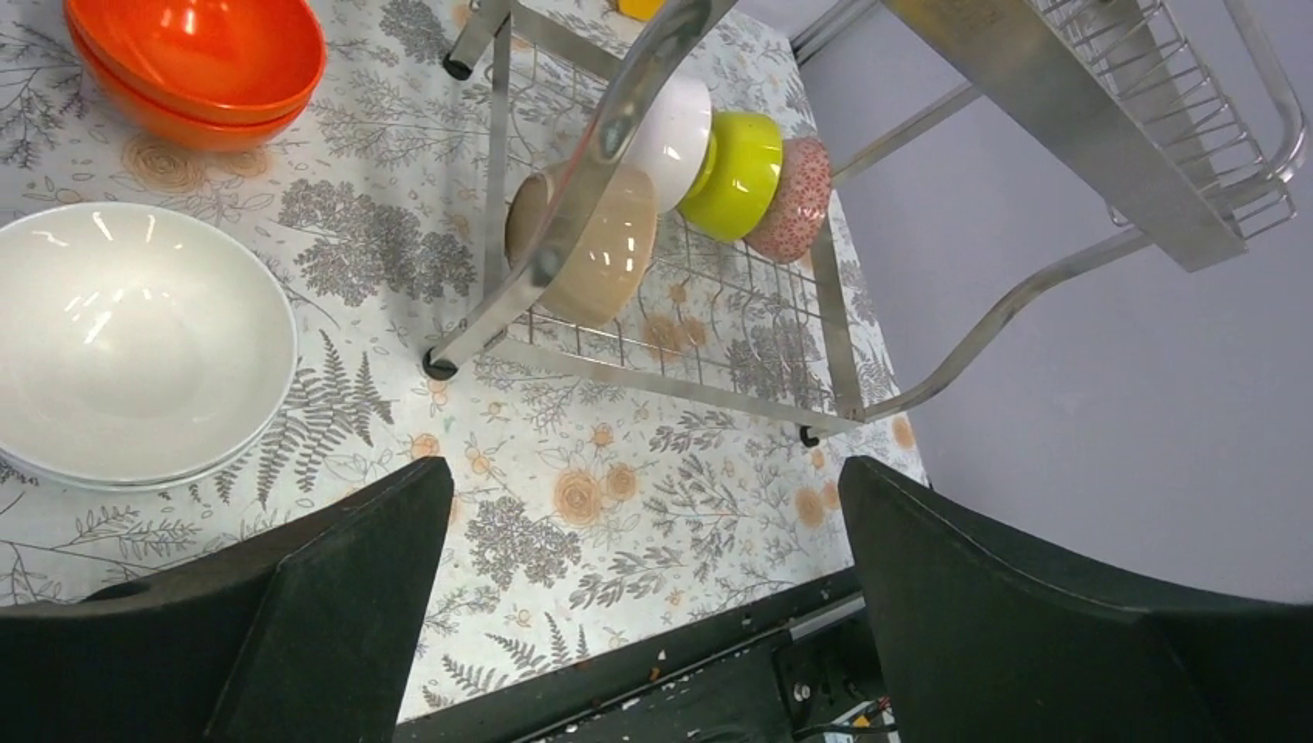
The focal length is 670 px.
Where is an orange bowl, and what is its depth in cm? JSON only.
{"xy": [225, 58], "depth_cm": 37.1}
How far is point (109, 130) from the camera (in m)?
0.368
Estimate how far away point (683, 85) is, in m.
0.492
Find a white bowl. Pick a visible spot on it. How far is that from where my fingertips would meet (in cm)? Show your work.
Where the fingertips would meet: at (649, 462), depth ≈ 14.9 cm
White bowl: at (147, 325), depth ≈ 31.2 cm
Ahead = object depth − fingertip depth = 31.2 − 14.9 = 16.3 cm
Right of the fingertips ≈ -24.0 cm
Down from the fingertips ≈ -4.4 cm
Total distance = √(ahead² + right² + down²) = √(16.3² + (-24.0)² + (-4.4)²) = 29.3 cm
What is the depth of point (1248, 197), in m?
0.370
